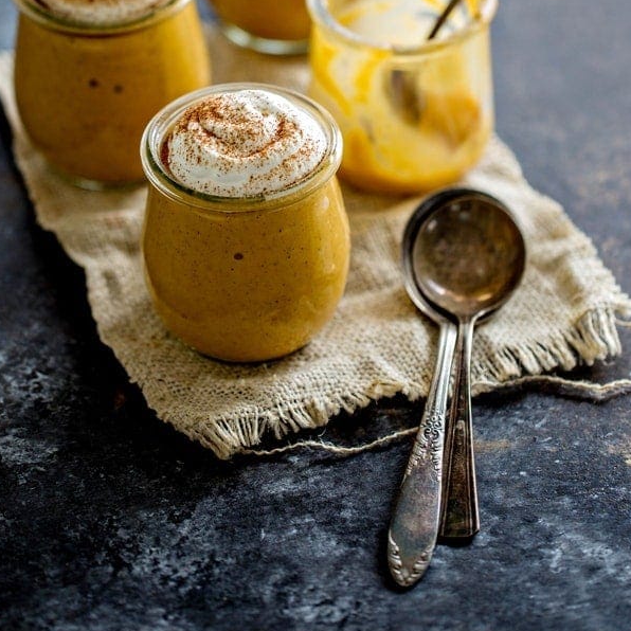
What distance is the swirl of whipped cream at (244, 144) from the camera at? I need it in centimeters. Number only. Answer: 65.6
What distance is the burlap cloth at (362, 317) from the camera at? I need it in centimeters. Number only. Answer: 71.0
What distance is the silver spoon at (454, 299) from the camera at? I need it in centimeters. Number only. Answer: 70.7
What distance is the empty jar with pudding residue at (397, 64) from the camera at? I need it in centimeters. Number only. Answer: 73.4
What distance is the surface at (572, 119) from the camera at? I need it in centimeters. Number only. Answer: 79.3
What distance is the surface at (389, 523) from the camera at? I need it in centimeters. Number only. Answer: 63.8
